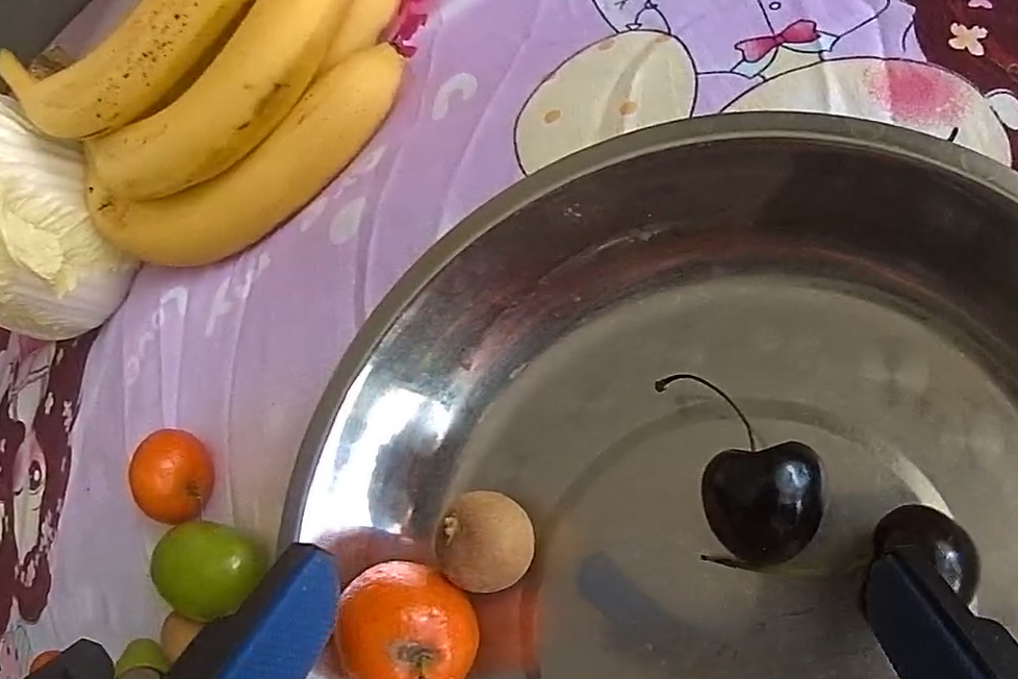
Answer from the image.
steel bowl position in the image - <794, 168>
pixel of the dark cherry - <759, 500>
